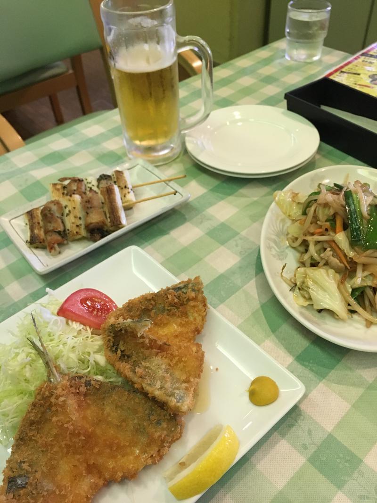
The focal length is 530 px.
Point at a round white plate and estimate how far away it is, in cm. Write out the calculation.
Position in the image: (253, 140)
Endpoints: (185, 141), (318, 139)
Apparent span = √((318 - 185)² + (141 - 139)²) = 133 px
Physical span ≈ 16.0 cm
Depth = focal length × physical span / apparent span = 530 × 16.0 / 133 = 63.8 cm
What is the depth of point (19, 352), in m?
0.431
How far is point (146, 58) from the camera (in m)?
0.571
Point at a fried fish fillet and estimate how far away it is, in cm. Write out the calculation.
Position in the image: (159, 343)
Endpoints: (159, 400), (162, 290)
Apparent span = √((162 - 159)² + (400 - 290)²) = 110 px
Physical span ≈ 8.9 cm
Depth = focal length × physical span / apparent span = 530 × 8.9 / 110 = 42.9 cm
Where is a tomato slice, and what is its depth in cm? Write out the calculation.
Position in the image: (87, 307)
Endpoints: (59, 308), (117, 307)
Apparent span = √((117 - 59)² + (308 - 307)²) = 58 px
Physical span ≈ 5.0 cm
Depth = focal length × physical span / apparent span = 530 × 5.0 / 58 = 45.7 cm
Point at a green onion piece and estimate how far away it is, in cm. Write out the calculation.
Position in the image: (355, 218)
Endpoints: (349, 190), (359, 246)
Apparent span = √((359 - 349)² + (246 - 190)²) = 57 px
Physical span ≈ 5.0 cm
Depth = focal length × physical span / apparent span = 530 × 5.0 / 57 = 46.5 cm
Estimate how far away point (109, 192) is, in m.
0.549
